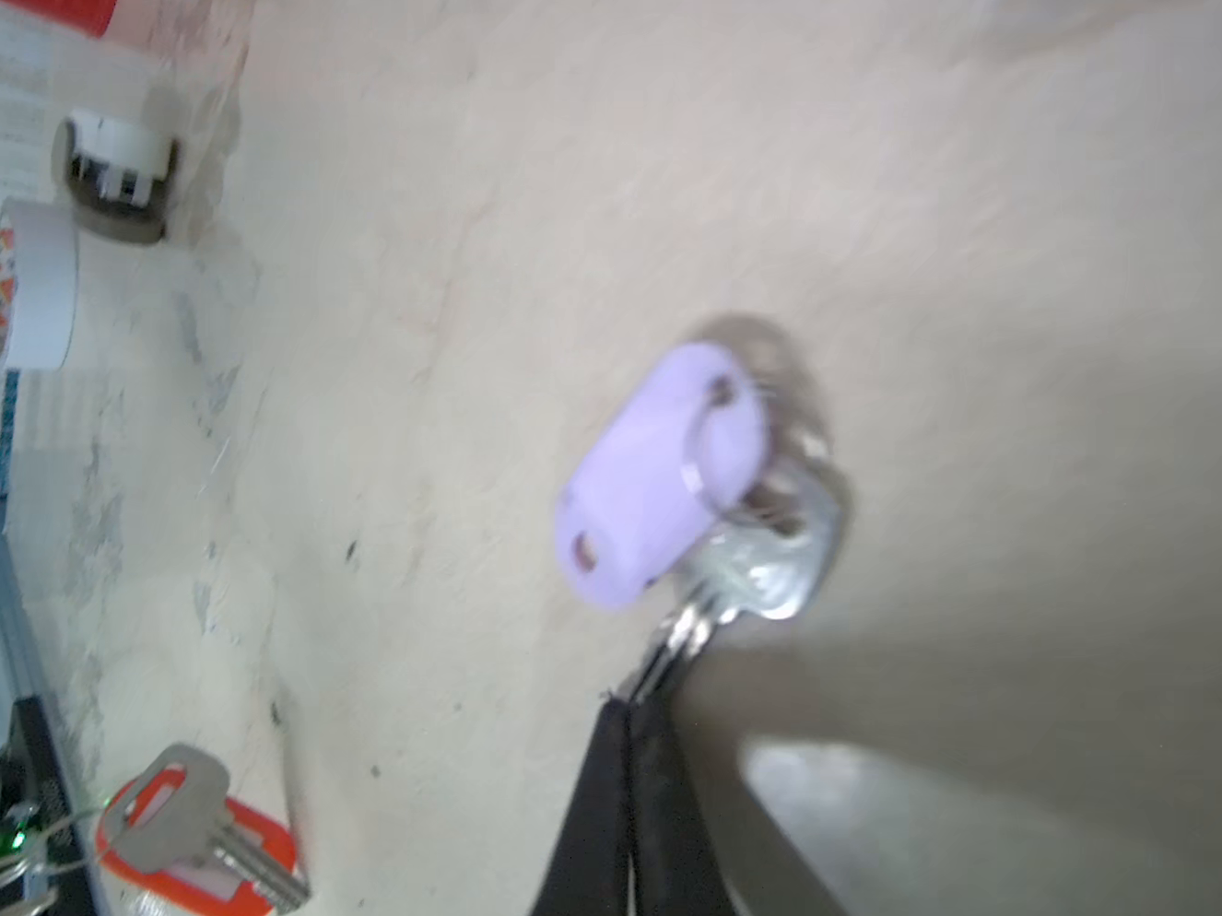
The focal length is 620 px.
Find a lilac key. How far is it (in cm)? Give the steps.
Position in the image: (621, 547)
Edge pixels: (606, 430), (713, 525)
Apparent size = √((713 - 606)² + (525 - 430)²) = 143 px
True size ≈ 2.1 cm
Depth = focal length × true size / apparent size = 620 × 2.1 / 143 = 9.1 cm
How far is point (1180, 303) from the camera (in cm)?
6.2
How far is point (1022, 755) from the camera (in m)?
0.07
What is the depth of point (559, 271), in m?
0.12
